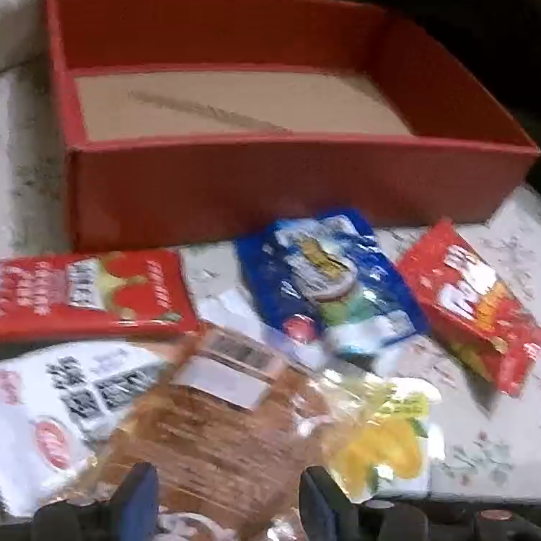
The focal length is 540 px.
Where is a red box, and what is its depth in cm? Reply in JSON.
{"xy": [214, 113], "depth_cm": 34.1}
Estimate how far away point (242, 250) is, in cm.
27.8
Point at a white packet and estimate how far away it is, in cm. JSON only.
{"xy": [42, 410], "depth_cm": 19.8}
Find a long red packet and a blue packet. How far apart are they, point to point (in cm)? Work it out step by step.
Long red packet: at (34, 298), depth ≈ 22.1 cm
Blue packet: at (322, 279), depth ≈ 24.8 cm
Offset across the image ≈ 12.9 cm
Depth offset = 24.8 - 22.1 = 2.7 cm
Distance = √(offset across the image² + depth offset²) = √(12.9² + 2.7²) = 13.2 cm
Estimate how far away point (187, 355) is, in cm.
21.7
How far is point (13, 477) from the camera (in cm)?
18.4
